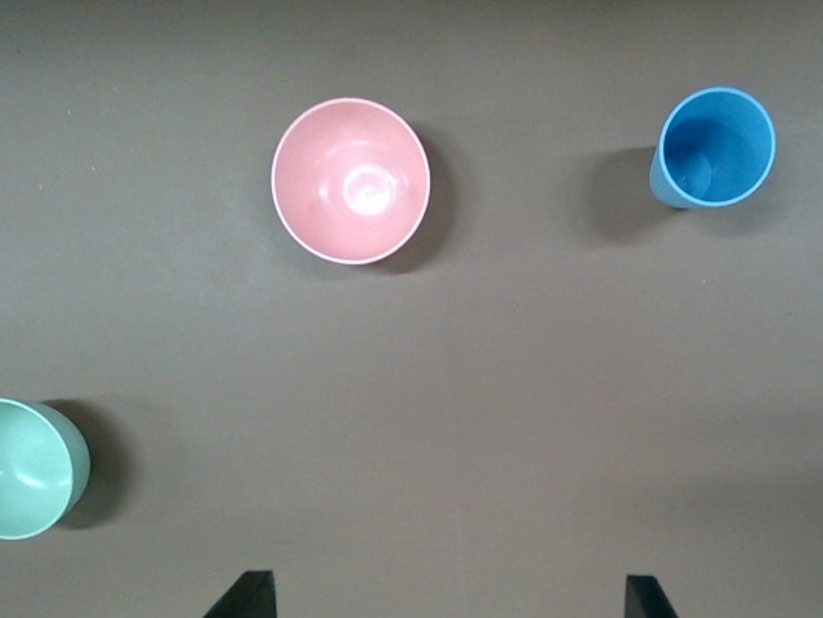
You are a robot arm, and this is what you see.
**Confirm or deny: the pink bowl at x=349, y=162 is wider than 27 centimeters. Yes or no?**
No

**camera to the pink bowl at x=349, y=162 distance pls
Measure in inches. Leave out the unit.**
21.3

